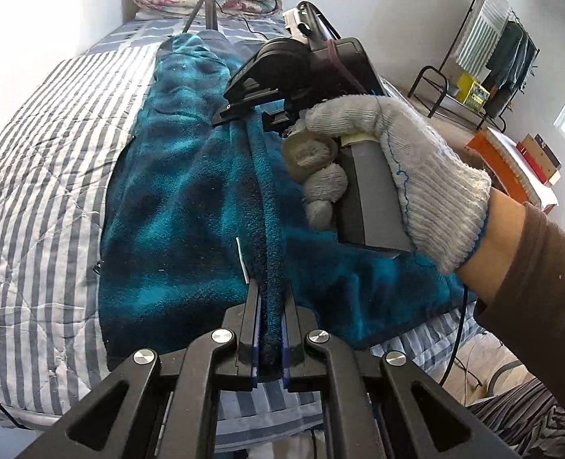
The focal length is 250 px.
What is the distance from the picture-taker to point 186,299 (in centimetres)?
13.7

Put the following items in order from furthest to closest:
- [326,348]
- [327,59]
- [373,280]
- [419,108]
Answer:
[419,108] > [373,280] > [327,59] > [326,348]

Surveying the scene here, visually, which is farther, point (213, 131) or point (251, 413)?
point (213, 131)

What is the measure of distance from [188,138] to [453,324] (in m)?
0.339

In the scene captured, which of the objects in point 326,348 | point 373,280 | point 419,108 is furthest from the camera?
point 419,108

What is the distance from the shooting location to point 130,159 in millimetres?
205

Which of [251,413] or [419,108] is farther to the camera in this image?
[419,108]

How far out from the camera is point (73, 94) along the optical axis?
0.272 metres

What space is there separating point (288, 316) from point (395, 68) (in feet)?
7.981

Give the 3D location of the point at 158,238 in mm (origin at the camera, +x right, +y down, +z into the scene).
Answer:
(-83, 6, 154)

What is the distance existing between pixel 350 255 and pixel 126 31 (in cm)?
104.1

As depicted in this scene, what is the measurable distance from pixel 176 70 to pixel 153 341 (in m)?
0.352

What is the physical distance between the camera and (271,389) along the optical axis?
0.152m

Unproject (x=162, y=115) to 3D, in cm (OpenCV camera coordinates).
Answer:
(-13.1, -12.6, 23.3)

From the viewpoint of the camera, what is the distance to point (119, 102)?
28.3 centimetres

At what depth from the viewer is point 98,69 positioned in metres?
0.334

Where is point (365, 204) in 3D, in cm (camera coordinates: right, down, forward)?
(4.4, -1.3, 12.8)

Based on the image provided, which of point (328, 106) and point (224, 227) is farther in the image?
point (224, 227)

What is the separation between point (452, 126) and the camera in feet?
5.841

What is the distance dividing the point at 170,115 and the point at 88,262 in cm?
17.2

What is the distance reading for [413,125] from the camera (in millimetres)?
114

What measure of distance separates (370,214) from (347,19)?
2004 millimetres

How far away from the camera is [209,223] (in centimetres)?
16.5
